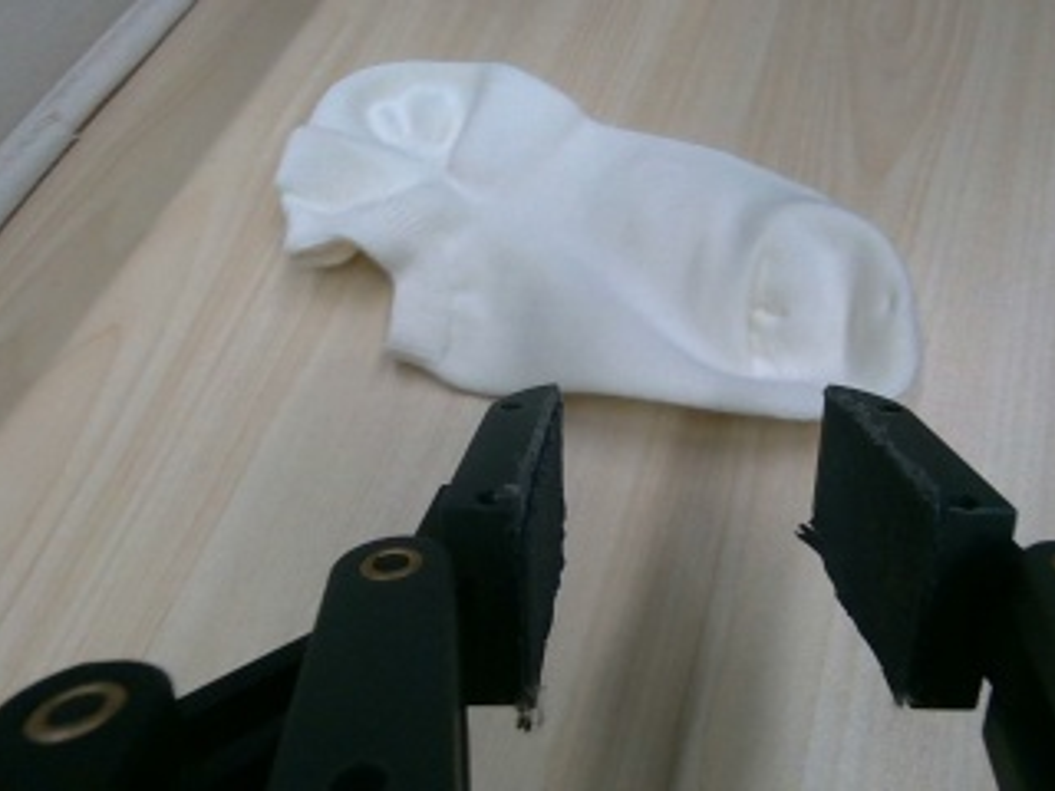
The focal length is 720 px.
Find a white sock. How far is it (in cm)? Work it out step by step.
Pixel: (611, 262)
Endpoints: (287, 147), (896, 392)
Span in the image = √((896 − 287)² + (392 − 147)²) = 656 px
Physical span ≈ 15.6 cm
Depth = focal length × physical span / span in the image = 720 × 15.6 / 656 = 17.1 cm
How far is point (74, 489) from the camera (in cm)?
15.6
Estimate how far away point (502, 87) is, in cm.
18.9
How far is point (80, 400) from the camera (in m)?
0.16
